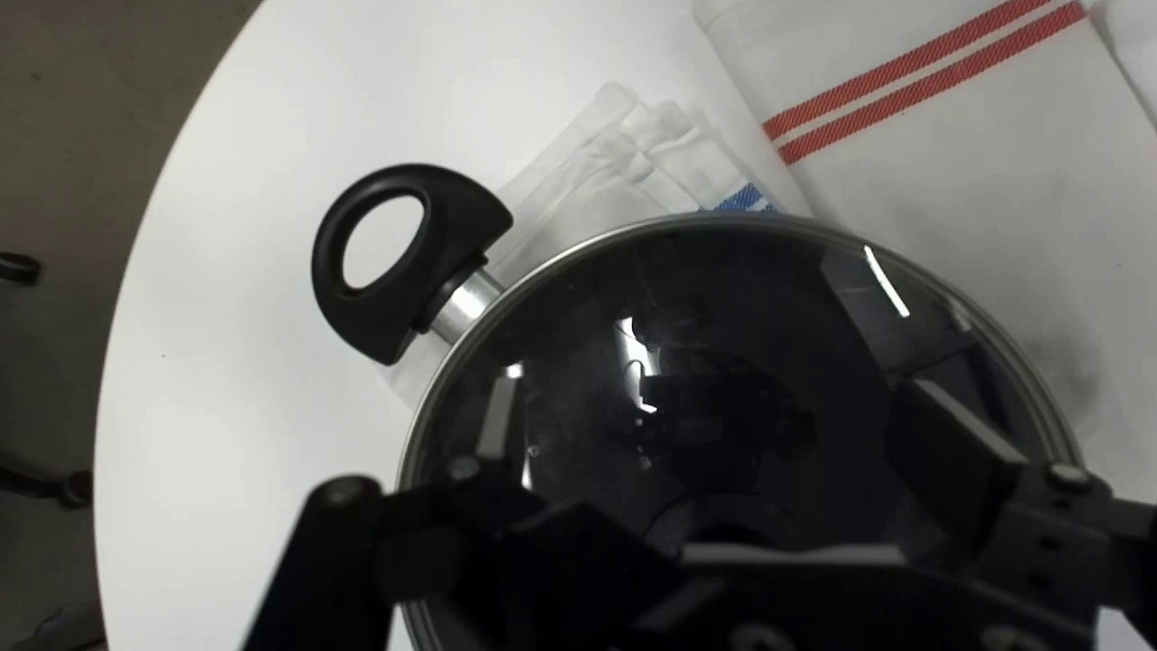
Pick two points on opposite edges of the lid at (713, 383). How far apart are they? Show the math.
Actual span ≈ 21.5 cm
Endpoints: (435, 378), (1044, 391)
Span in pixels = √((1044 − 435)² + (391 − 378)²) = 609 px
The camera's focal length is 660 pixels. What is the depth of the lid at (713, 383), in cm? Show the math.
Depth = focal length × actual span / span in pixels = 660 × 21.5 / 609 = 23.3 cm
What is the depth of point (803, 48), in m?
0.327
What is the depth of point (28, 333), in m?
1.354
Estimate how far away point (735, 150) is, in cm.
33.8
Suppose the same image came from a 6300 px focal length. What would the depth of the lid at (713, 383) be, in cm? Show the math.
Depth = focal length × actual span / span in pixels = 6300 × 21.5 / 609 = 222.4 cm
